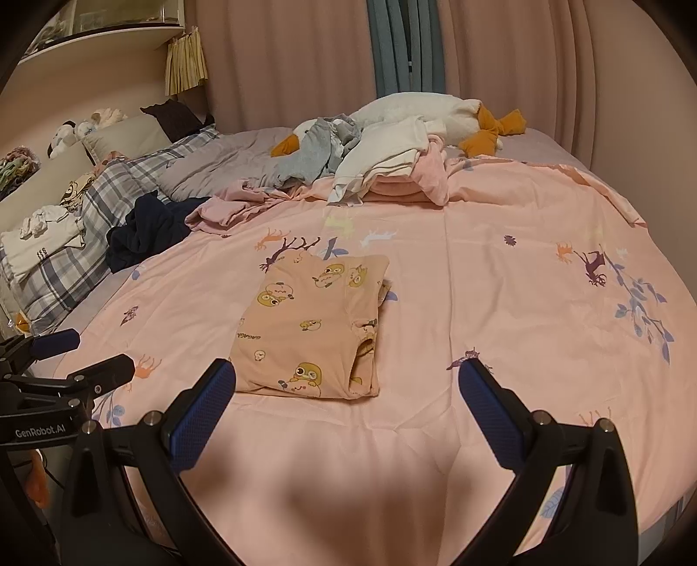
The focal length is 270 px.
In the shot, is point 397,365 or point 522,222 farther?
point 522,222

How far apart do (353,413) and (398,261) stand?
25.9cm

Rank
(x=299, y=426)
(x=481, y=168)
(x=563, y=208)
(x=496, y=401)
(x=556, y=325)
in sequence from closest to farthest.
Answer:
(x=496, y=401) → (x=299, y=426) → (x=556, y=325) → (x=563, y=208) → (x=481, y=168)

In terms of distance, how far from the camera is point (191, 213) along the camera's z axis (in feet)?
1.964

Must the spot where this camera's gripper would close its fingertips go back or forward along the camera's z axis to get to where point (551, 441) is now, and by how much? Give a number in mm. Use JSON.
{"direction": "back", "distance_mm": 79}

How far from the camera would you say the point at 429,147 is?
50.9 centimetres

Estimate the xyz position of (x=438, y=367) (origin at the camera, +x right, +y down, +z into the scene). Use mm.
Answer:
(96, 89, 269)

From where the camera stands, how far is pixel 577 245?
0.393 m

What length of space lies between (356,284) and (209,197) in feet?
2.211

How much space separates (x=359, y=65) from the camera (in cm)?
100.8

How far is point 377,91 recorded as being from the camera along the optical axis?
1094mm

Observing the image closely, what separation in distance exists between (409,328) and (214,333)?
0.884ft

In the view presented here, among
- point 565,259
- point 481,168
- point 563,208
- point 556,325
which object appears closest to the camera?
point 556,325

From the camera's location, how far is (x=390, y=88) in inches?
41.40

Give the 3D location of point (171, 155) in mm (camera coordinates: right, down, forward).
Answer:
(-780, -570, 880)

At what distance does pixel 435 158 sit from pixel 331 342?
45.1cm

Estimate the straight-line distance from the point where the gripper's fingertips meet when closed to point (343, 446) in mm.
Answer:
142

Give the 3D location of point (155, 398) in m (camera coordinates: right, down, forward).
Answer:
(-0.256, 0.149, 0.261)

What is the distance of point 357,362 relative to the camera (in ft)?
0.863

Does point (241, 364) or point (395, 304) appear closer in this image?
point (241, 364)

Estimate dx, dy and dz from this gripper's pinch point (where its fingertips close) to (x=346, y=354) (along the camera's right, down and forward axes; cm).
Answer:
(-0.4, 3.1, 12.6)

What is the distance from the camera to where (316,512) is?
0.543 feet

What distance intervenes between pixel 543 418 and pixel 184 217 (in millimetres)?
795

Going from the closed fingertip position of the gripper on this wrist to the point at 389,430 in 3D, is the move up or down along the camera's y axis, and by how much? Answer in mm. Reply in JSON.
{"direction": "down", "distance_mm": 100}

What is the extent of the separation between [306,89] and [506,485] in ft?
5.307

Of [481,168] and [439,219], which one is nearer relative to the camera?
[439,219]

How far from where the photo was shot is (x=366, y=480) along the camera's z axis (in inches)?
7.39
